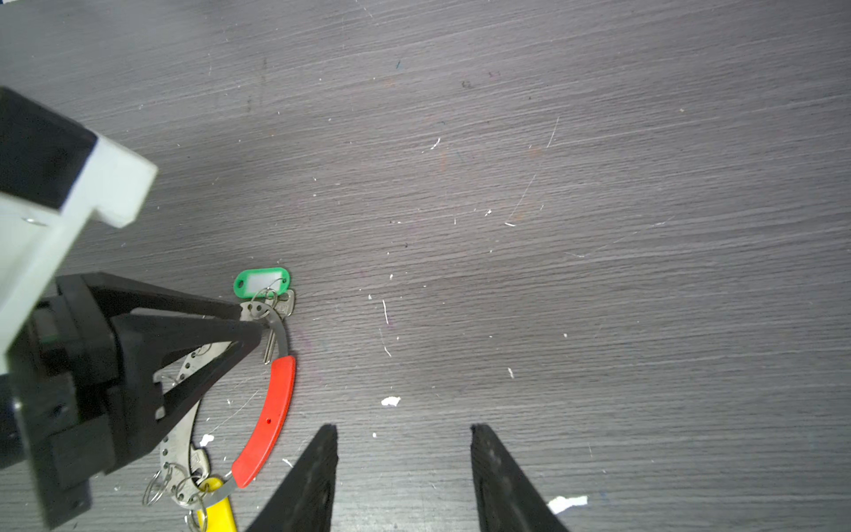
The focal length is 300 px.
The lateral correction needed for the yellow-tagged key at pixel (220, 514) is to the left.
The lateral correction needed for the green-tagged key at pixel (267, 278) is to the left.
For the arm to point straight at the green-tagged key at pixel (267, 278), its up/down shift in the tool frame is 1.0 inches down.
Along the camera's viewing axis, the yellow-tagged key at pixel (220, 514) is 7.8 inches out.
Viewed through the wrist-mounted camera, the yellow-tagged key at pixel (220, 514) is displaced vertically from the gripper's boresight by 5.5 inches down.
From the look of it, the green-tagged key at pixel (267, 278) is 9.4 inches from the camera.
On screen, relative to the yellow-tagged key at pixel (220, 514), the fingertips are higher.
